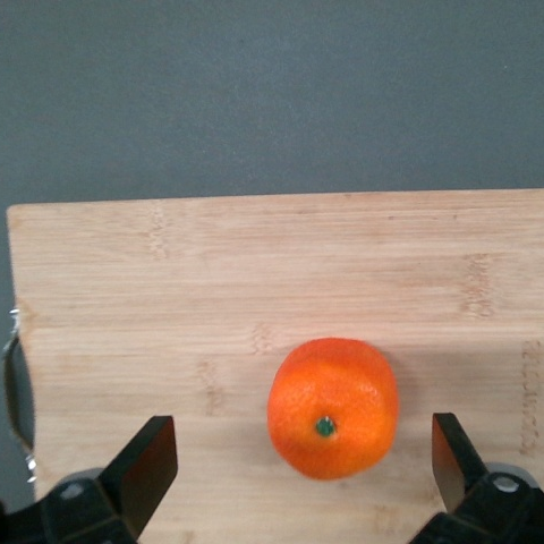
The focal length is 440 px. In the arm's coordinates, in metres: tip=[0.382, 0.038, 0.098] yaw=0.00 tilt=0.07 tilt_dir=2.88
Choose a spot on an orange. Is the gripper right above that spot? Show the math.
Orange: at (333, 396)
Going straight down, the gripper lands at: (316, 406)
Gap right in the image: about 0.008 m
Gap up in the image: about 0.005 m
Image right, in the arm's axes = (cos(yaw), sin(yaw)) = (cos(0.00), sin(0.00)) = (1.000, 0.000)
Image up, in the arm's axes = (-sin(yaw), cos(yaw)) = (0.000, 1.000)
Move = gap right * image right + gap up * image up = 0.008 * (1.000, 0.000) + 0.005 * (0.000, 1.000) = (0.008, 0.005) m
Target = tip + move = (0.382, 0.038) + (0.008, 0.005) = (0.390, 0.043) m
Distance to move = sqrt(0.008^2 + 0.005^2) = 0.009 m
Lined up (within 0.02 m)? 0.009 < 0.02, so yes
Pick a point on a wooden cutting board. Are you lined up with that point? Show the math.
Wooden cutting board: at (162, 306)
Going straight down, the gripper lands at: (316, 406)
Gap right in the image: about -0.097 m
Gap up in the image: about 0.040 m
Image right, in the arm's axes = (cos(yaw), sin(yaw)) = (cos(0.00), sin(0.00)) = (1.000, 0.000)
Image up, in the arm's axes = (-sin(yaw), cos(yaw)) = (0.000, 1.000)
Move = gap right * image right + gap up * image up = -0.097 * (1.000, 0.000) + 0.040 * (0.000, 1.000) = (-0.097, 0.040) m
Target = tip + move = (0.382, 0.038) + (-0.097, 0.040) = (0.285, 0.078) m
Distance to move = sqrt((-0.097)^2 + 0.040^2) = 0.105 m
Lined up (within 0.02 m)? 0.105 >= 0.02, so no
